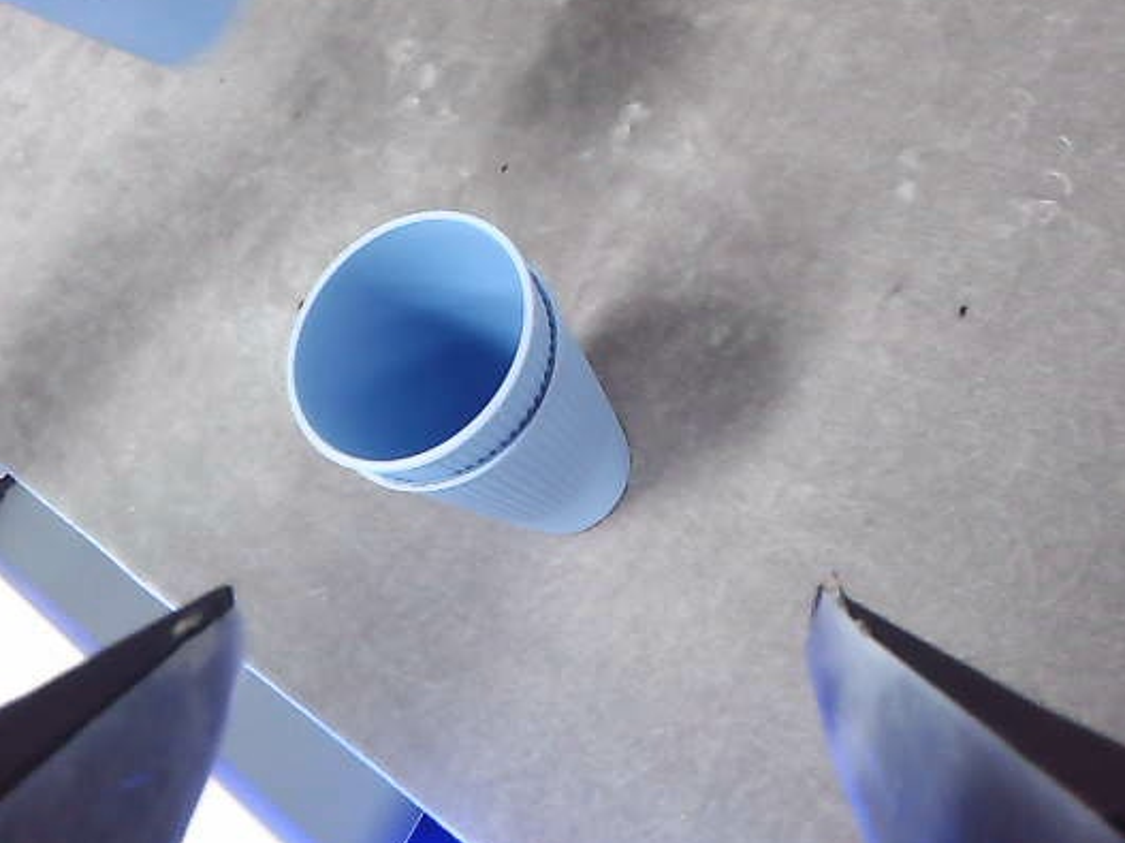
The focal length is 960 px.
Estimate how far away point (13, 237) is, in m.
0.598
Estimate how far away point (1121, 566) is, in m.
0.297
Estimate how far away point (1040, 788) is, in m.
0.083
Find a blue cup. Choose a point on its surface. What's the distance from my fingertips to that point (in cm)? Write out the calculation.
Where the fingertips would meet: pixel (526, 611), depth ≈ 13.4 cm
Blue cup: pixel (440, 380), depth ≈ 35.0 cm
Forward = object depth − fingertip depth = 35.0 − 13.4 = 21.6 cm
Right of the fingertips ≈ -3.1 cm
Down from the fingertips ≈ -4.2 cm
Distance = √(forward² + right² + down²) = √(21.6² + (-3.1)² + (-4.2)²) = 22.2 cm
